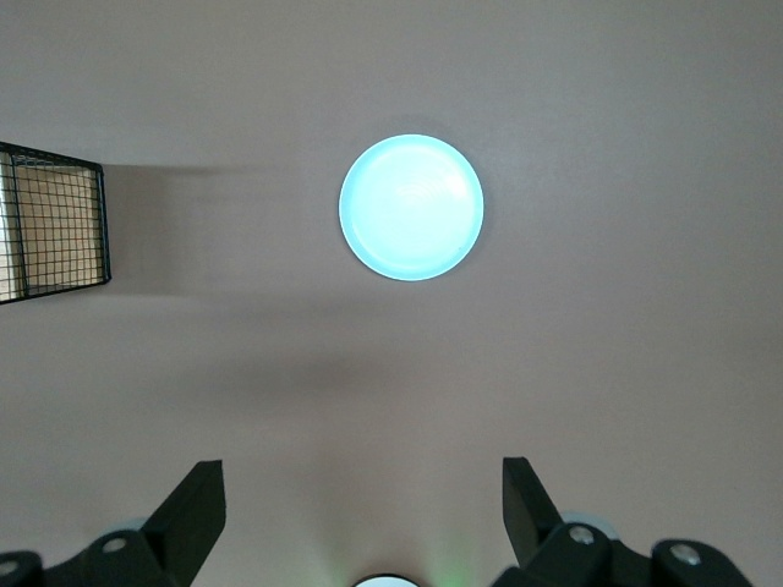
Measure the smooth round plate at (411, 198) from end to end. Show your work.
Actual size ≈ 18.6 cm
Opposite edges: (411, 135), (411, 280)
Size in pixels = 280 − 135 = 145 px
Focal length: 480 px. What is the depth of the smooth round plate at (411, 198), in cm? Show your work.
Depth = focal length × actual size / size in pixels = 480 × 18.6 / 145 = 61.6 cm
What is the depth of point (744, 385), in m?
0.648
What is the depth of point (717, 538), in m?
0.685
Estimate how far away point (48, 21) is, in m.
0.594
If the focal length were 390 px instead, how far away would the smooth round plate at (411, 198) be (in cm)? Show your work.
Depth = focal length × actual size / size in pixels = 390 × 18.6 / 145 = 50.0 cm
